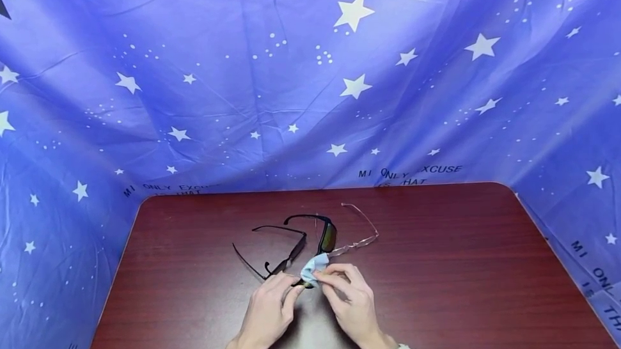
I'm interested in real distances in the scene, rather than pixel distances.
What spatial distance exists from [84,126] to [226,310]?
496mm

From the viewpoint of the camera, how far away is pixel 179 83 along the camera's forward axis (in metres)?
0.465

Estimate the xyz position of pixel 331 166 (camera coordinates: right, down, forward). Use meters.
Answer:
(0.050, -0.023, 0.750)

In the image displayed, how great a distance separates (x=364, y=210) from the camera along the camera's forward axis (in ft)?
2.638

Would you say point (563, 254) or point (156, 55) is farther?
point (563, 254)

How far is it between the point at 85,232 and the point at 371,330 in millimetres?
567

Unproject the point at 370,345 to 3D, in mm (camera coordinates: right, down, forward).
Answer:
(87, 281, 463)

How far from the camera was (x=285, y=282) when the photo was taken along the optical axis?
48.2 cm

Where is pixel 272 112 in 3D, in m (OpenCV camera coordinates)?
(-0.072, -0.129, 0.554)

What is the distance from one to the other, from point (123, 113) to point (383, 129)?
0.530 meters

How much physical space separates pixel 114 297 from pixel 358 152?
0.656 metres

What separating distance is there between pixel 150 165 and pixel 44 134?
0.218 m

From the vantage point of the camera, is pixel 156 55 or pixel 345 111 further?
pixel 345 111

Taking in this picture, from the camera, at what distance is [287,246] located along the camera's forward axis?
28.61 inches

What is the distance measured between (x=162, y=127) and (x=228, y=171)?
0.194m

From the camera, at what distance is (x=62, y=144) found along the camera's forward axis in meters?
0.523

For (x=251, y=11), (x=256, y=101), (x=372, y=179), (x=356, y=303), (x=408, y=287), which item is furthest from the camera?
(x=372, y=179)

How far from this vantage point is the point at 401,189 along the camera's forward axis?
0.878 metres

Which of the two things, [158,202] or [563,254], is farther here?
[158,202]

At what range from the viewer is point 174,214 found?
0.763 meters

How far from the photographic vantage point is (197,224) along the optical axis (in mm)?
738

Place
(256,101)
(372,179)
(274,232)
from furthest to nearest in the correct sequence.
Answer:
(372,179) → (274,232) → (256,101)

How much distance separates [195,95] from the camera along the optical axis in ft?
1.607
